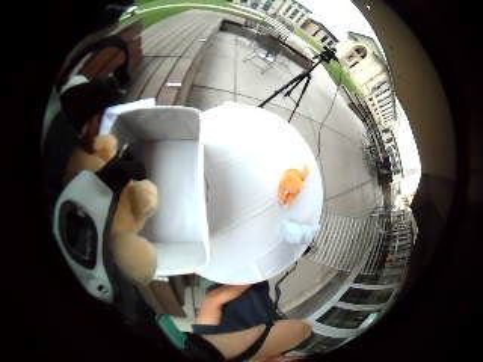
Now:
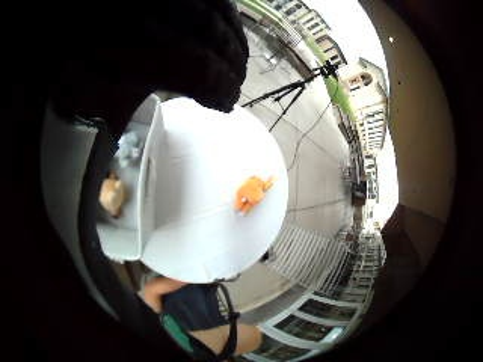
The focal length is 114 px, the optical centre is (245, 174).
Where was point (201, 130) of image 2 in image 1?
[234, 137]
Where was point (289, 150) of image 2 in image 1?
[311, 141]
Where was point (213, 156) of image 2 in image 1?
[250, 158]
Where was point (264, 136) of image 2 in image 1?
[289, 131]
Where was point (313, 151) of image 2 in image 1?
[333, 138]
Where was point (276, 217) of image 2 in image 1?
[315, 206]
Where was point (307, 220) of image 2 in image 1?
[339, 208]
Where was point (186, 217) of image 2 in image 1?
[237, 219]
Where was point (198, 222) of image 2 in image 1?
[248, 221]
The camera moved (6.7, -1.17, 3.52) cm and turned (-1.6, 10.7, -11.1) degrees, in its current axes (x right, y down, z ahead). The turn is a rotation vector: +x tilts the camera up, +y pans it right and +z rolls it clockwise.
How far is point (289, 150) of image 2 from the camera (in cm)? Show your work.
Same point in image 1: (311, 141)
Lens distortion: too large to triangulate
Depth by eye ~ 187.0 cm
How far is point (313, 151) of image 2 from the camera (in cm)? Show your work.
Same point in image 1: (333, 138)
Lens distortion: too large to triangulate
Depth by eye ~ 235.3 cm
